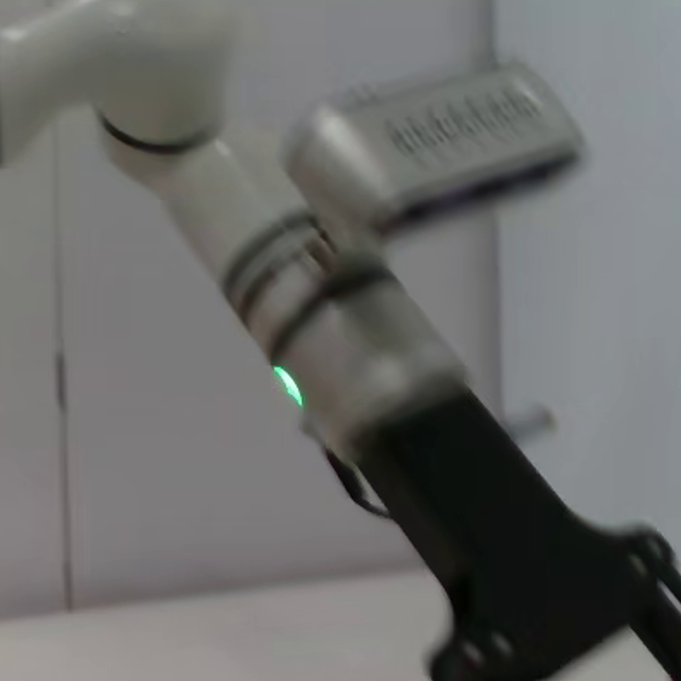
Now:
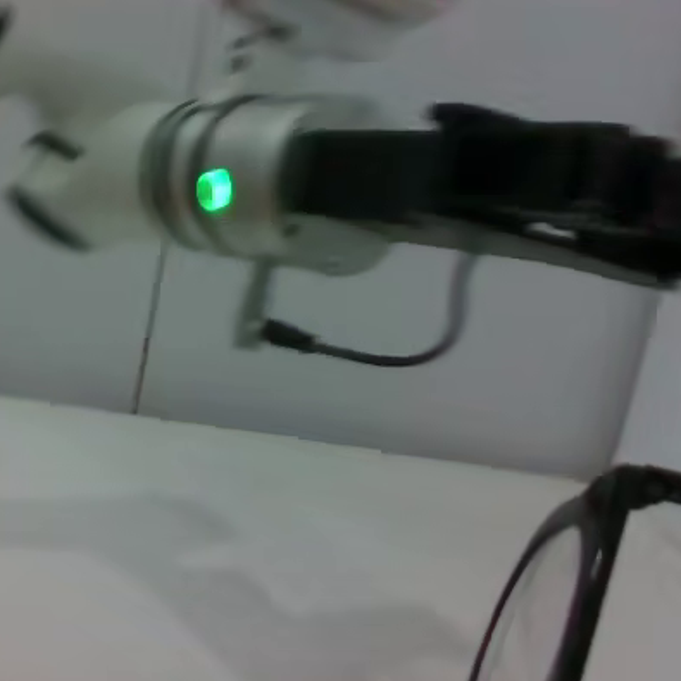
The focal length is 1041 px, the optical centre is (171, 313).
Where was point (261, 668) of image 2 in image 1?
out of view
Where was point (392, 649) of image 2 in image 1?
out of view
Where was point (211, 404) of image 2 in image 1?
[152, 583]
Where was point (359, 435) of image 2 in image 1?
[294, 578]
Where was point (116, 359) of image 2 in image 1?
[54, 562]
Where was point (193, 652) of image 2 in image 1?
out of view
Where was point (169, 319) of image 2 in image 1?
[96, 511]
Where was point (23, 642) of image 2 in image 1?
out of view
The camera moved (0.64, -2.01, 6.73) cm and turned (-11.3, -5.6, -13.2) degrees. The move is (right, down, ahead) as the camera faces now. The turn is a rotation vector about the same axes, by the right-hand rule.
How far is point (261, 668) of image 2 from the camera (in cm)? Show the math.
Match in image 1: out of view, so can't triangulate
Depth ≈ 46.2 cm
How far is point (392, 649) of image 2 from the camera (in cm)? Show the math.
Match in image 1: out of view, so can't triangulate
Depth ≈ 49.7 cm
